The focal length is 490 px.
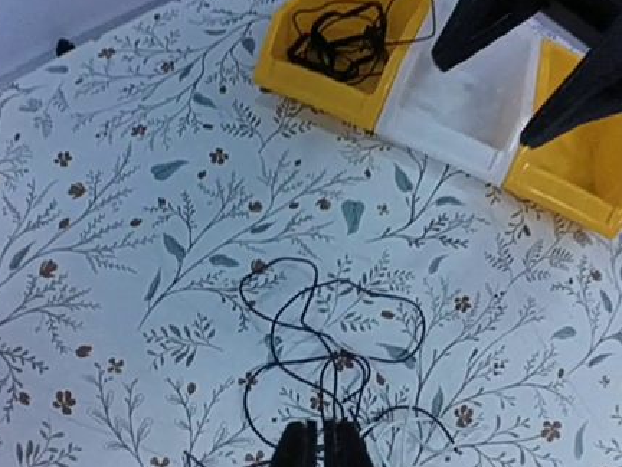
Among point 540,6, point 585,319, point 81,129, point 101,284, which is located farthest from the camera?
point 81,129

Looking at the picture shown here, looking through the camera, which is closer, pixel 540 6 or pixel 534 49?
pixel 540 6

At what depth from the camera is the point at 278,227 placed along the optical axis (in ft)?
1.269

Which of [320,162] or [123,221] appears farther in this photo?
[320,162]

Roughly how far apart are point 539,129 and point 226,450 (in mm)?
263

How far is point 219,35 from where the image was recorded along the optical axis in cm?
49.9

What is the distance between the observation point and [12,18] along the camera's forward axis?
1.375 feet

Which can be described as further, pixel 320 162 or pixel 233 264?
pixel 320 162

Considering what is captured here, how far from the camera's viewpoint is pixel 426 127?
40.0 cm

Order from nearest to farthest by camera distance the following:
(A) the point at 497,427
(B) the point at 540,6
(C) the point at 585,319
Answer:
(B) the point at 540,6 → (A) the point at 497,427 → (C) the point at 585,319

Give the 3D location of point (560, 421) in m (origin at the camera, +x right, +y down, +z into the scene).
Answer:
(0.189, 0.147, 0.325)

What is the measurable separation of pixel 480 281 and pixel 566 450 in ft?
0.504

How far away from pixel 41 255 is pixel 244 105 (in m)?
0.228

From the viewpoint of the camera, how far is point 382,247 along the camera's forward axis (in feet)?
1.271

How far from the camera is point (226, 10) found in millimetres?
525

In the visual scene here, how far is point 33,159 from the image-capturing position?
39.2 cm

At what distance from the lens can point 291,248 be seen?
379 millimetres

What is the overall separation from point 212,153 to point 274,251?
109 mm

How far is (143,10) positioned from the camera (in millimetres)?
524

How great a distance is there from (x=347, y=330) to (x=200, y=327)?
0.105 metres

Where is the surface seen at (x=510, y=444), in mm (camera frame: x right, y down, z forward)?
(142, 155, 314)

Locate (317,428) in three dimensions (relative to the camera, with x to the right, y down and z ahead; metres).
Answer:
(0.004, 0.131, 0.312)

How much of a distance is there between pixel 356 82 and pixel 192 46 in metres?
0.180
